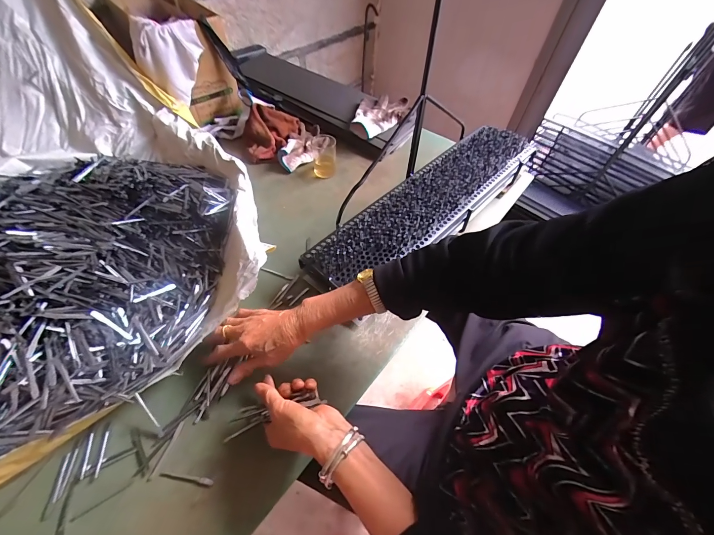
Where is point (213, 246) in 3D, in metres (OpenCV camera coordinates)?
(-0.276, -0.040, 0.590)

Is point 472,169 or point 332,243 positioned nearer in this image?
point 332,243

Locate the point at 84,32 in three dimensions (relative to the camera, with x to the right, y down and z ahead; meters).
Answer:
(-0.579, -0.500, 0.654)

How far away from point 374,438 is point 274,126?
0.75 metres

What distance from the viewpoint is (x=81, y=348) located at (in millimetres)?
409

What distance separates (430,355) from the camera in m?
1.01

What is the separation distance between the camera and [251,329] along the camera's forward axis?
0.43 meters

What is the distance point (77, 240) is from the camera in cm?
48.6

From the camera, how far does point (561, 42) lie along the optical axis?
1081mm

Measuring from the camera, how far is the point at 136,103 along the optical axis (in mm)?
690

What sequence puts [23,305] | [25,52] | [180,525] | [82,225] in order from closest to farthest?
[180,525] < [23,305] < [82,225] < [25,52]

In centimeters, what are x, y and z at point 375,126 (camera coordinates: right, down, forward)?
(4.7, -36.9, 80.1)

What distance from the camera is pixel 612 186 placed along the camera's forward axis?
125.7 cm

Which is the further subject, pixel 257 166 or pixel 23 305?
pixel 257 166

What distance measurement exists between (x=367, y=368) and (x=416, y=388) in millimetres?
629

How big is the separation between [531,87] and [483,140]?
0.76 m

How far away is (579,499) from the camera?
0.22 meters

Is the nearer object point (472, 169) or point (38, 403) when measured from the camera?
point (38, 403)

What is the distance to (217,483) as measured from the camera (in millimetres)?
387

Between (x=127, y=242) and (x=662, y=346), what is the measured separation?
69.4cm

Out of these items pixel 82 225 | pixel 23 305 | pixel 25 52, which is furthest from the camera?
pixel 25 52

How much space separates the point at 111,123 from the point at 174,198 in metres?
0.29

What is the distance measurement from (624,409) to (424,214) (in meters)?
0.40
